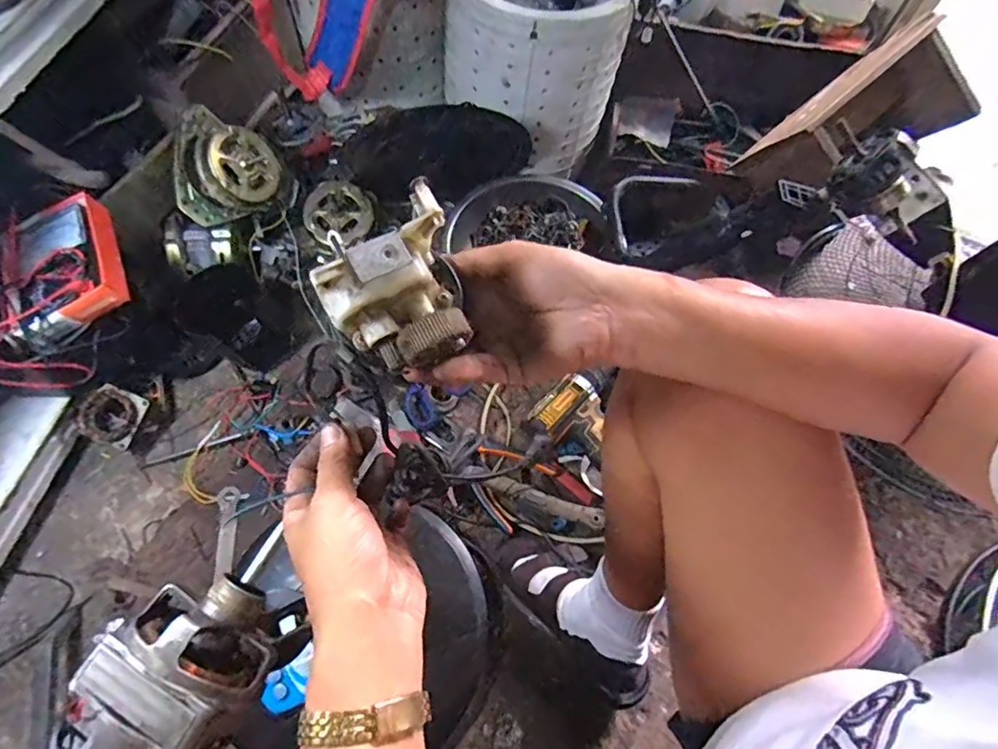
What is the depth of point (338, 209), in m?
0.866
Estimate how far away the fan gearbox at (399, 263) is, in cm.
28.9
